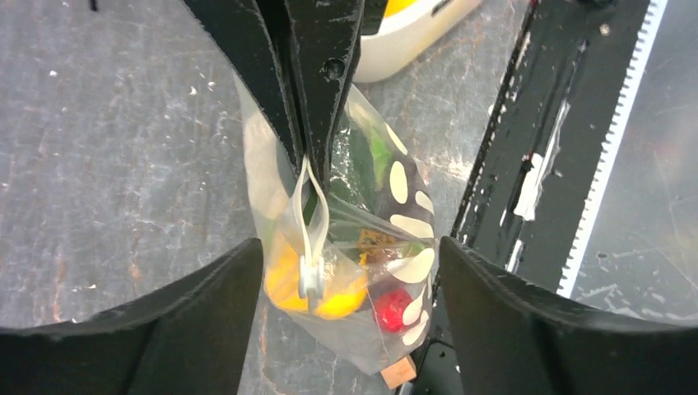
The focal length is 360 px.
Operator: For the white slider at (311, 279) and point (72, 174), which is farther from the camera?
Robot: Point (72, 174)
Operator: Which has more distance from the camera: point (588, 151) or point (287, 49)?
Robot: Point (588, 151)
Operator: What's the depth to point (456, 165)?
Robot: 39.3 cm
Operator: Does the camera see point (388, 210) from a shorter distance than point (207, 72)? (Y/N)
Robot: Y
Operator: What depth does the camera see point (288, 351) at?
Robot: 39.0 cm
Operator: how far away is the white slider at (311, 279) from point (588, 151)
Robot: 36.4 cm
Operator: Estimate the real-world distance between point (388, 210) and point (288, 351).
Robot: 25.5 cm
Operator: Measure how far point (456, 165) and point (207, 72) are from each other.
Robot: 32.2 cm
